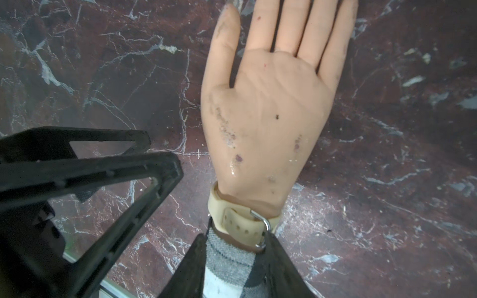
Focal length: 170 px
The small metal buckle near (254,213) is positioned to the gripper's right.
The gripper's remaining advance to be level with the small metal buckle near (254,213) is 1.6 cm.
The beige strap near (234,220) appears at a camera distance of 10.7 cm.
